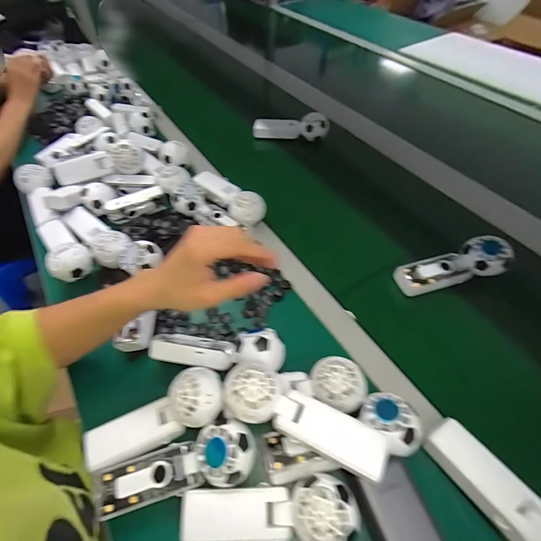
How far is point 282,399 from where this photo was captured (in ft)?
1.12

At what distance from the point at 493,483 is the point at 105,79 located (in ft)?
3.81

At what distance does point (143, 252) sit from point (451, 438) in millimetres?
466

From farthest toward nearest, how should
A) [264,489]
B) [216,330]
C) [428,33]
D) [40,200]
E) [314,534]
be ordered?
[428,33]
[40,200]
[216,330]
[264,489]
[314,534]

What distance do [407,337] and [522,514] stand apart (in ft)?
1.19

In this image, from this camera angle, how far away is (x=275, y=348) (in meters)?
0.39

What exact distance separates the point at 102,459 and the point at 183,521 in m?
0.11

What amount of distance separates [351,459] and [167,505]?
20.4 centimetres

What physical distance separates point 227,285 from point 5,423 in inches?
10.74

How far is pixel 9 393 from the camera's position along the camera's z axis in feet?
1.00

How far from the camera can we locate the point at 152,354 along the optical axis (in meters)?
0.39

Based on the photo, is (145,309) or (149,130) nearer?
(145,309)

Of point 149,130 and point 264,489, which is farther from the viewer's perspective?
point 149,130

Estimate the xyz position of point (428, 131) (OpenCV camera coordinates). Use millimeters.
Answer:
(982, -877, 1980)

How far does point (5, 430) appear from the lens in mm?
299

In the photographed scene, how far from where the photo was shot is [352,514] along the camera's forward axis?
299mm

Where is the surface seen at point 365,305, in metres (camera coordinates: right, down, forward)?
(0.200, 0.073, 0.674)

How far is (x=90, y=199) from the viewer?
0.54m

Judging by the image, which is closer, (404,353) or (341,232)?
(341,232)

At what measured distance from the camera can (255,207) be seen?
0.54m

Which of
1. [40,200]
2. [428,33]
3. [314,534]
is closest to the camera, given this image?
[314,534]

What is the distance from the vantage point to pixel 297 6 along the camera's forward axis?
4.250ft

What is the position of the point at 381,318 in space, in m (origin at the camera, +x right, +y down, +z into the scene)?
(0.233, 0.101, 0.674)
